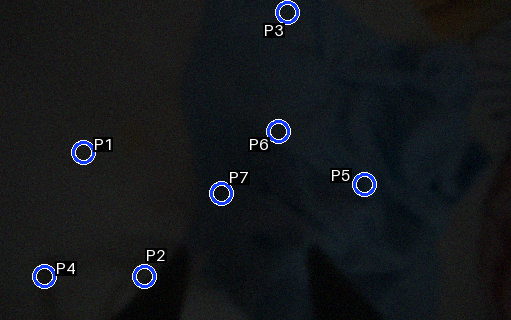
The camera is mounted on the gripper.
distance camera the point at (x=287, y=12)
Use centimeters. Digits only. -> 15.0
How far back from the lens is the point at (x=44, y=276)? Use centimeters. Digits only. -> 11.3
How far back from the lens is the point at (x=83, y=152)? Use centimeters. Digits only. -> 12.3
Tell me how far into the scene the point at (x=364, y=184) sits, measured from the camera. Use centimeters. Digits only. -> 15.7
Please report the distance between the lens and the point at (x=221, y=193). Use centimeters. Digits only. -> 13.6
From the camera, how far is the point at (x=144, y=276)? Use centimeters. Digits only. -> 13.0
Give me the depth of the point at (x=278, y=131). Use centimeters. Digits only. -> 11.6
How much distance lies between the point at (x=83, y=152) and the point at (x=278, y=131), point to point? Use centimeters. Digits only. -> 13.4
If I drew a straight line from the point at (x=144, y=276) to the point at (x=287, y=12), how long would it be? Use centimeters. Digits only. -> 22.2
